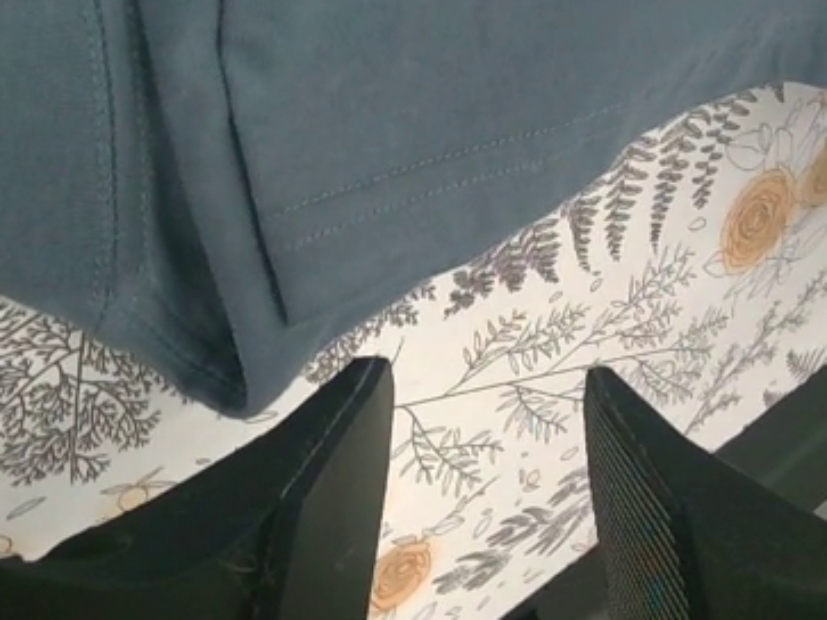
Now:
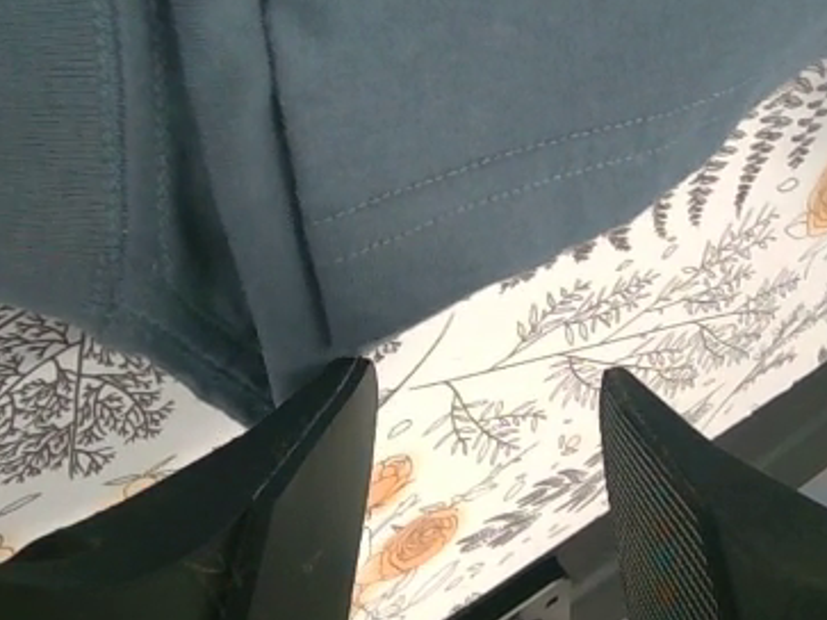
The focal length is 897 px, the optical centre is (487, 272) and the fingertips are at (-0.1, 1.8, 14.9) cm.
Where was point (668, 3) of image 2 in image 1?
[541, 41]
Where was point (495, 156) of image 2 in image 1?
[411, 165]
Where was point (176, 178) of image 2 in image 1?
[157, 196]
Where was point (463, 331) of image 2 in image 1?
[414, 355]
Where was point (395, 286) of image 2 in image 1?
[336, 271]
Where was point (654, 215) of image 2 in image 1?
[576, 249]
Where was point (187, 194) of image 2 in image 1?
[166, 211]
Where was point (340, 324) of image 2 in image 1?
[295, 309]
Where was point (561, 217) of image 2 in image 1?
[472, 216]
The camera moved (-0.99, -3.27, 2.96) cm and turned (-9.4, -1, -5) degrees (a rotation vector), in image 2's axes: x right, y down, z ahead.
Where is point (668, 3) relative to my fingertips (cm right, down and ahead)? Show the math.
In image 1: (541, 41)
Lens distortion: small
With the camera's turn undone = (541, 41) rotated by (9.4, 1, 5) degrees = (588, -118)
Disparity in y = -118 − 3 = -121 px
Pixels from centre = -118 − 272 = -390 px
Depth = (focal length × move down − pixels from centre × move ahead) / disparity = (897 × (-3.27) − (-390) × 2.96) / (-121) = (-2933.19 − (-1154.4)) / (-121) = -1778.79 / (-121) = 14.7 cm
Right of the camera = (x − centre x) × depth / focal length = (668 − 487) × 14.7 / 897 = 3.0 cm
Down from the camera = (y − centre y) × depth / focal length = (3 − 272) × 14.7 / 897 = -4.4 cm
Offset = (right, down, depth) − fingertips = (3.0, -4.4, 14.7) − (-0.1, 1.8, 14.9) = (3.1, -6.2, -0.2) cm
Would the fingertips close on that exact spot? no
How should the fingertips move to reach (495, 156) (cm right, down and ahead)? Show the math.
In image 1: (411, 165)
Lens distortion: small
With the camera's turn undone = (411, 165) rotated by (9.4, 1, 5) degrees = (441, 6)
Disparity in y = 6 − 156 = -150 px
Pixels from centre = 6 − 272 = -266 px
Depth = (focal length × move down − pixels from centre × move ahead) / disparity = (897 × (-3.27) − (-266) × 2.96) / (-150) = (-2933.19 − (-787.36)) / (-150) = -2145.83 / (-150) = 14.3 cm
Right of the camera = (x − centre x) × depth / focal length = (495 − 487) × 14.3 / 897 = 0.1 cm
Down from the camera = (y − centre y) × depth / focal length = (156 − 272) × 14.3 / 897 = -1.8 cm
Offset = (right, down, depth) − fingertips = (0.1, -1.8, 14.3) − (-0.1, 1.8, 14.9) = (0.2, -3.6, -0.6) cm
Would the fingertips close on that exact spot? no
